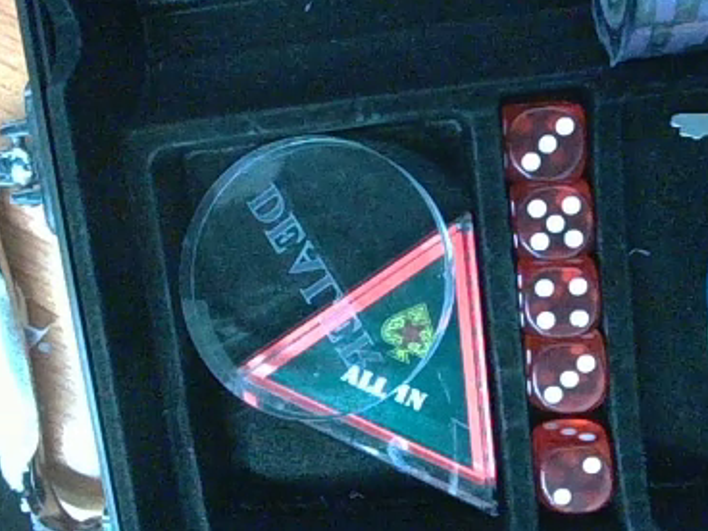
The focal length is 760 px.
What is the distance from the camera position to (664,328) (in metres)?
0.170

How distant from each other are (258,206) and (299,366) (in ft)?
0.122

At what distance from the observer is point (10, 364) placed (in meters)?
0.189

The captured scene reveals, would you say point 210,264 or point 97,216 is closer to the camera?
point 97,216

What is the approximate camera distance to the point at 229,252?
170mm

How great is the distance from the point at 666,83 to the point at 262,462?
0.419 ft

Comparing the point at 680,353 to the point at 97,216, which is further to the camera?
the point at 680,353

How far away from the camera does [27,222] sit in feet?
0.629

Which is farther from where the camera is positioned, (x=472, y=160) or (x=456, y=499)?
(x=456, y=499)

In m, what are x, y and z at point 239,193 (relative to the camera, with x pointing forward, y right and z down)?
(0.169, -0.026, -0.016)

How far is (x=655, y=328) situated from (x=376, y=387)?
0.064 meters

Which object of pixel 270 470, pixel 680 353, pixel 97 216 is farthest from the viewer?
pixel 270 470

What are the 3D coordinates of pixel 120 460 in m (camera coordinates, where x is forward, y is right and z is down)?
(0.158, -0.048, 0.040)

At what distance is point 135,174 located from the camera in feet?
0.521

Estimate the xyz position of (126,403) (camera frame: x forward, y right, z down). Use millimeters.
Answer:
(158, -47, 28)

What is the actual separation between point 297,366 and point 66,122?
72 mm

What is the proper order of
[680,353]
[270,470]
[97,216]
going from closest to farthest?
1. [97,216]
2. [680,353]
3. [270,470]

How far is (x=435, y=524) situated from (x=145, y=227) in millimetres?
93

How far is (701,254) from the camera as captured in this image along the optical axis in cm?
16.5

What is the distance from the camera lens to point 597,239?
157 mm

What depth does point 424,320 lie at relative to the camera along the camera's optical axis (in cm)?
16.8

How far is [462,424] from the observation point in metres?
0.173
